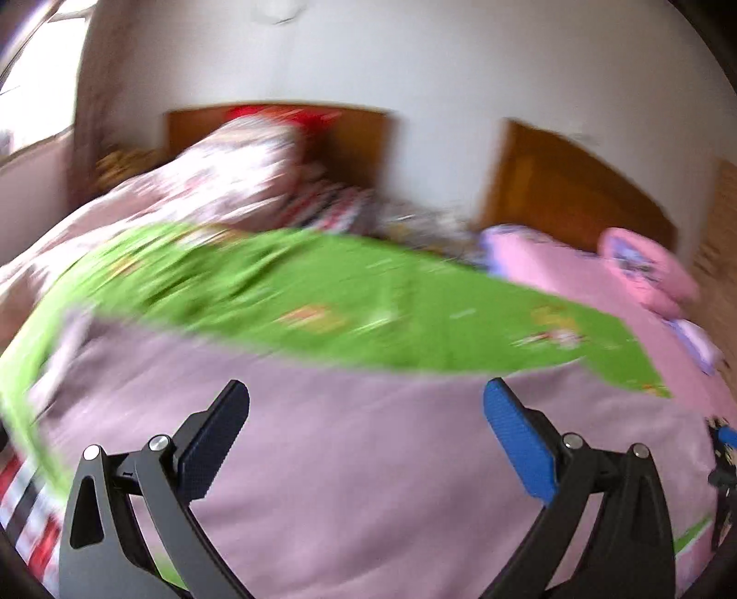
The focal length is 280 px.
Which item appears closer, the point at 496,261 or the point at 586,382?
the point at 586,382

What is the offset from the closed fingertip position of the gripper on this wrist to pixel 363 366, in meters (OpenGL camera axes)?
(-0.003, -0.028, -0.148)

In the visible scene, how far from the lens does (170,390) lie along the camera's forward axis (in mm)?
201

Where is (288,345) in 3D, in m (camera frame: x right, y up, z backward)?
(-0.079, -0.042, -0.279)

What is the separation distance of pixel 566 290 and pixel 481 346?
74.4cm

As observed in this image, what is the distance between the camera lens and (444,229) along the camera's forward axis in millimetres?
1313

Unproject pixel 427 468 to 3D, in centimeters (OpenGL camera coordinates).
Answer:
(4.8, -13.3, -19.8)

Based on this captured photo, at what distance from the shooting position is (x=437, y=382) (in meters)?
0.28

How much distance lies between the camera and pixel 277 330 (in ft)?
0.96

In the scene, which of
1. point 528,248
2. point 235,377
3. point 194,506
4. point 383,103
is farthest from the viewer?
point 383,103

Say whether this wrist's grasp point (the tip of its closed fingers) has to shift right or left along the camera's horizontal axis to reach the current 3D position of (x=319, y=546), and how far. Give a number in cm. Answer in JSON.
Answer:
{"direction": "left", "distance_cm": 3.0}

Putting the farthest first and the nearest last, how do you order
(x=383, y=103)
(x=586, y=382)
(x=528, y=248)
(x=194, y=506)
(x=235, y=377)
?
1. (x=383, y=103)
2. (x=528, y=248)
3. (x=586, y=382)
4. (x=235, y=377)
5. (x=194, y=506)

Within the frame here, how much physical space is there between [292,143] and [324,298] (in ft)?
3.34

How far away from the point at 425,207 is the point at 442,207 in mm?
101

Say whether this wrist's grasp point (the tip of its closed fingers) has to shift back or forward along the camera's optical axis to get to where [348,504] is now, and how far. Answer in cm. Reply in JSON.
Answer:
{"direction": "forward", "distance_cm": 3.3}

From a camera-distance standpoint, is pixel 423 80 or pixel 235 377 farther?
pixel 423 80

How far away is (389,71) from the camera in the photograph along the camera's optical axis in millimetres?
1141

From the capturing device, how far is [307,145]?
1.23 m

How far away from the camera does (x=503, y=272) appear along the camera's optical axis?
113.1cm

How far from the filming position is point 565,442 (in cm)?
6.1

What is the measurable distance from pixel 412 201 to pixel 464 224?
32.6cm

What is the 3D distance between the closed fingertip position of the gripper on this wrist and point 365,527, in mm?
118

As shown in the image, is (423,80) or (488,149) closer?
(423,80)

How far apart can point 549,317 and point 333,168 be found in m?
1.40

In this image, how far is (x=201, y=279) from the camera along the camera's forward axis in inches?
12.79

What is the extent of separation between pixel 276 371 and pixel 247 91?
5.744 feet

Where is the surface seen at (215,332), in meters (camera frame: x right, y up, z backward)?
(-0.158, -0.031, -0.267)
